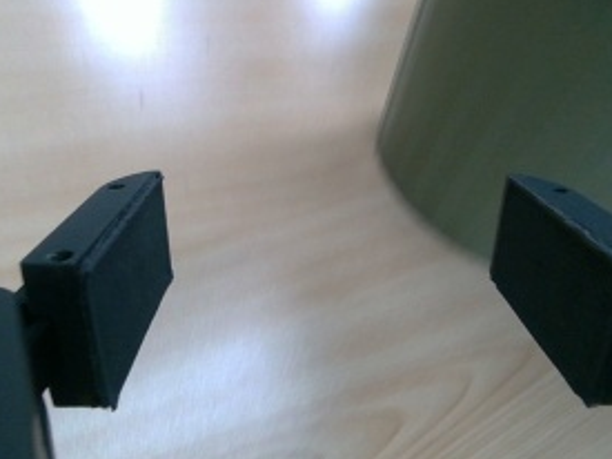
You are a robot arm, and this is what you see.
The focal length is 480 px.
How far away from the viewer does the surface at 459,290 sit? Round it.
25 centimetres
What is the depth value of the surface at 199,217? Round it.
24 centimetres
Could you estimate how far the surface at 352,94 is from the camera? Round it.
34 centimetres
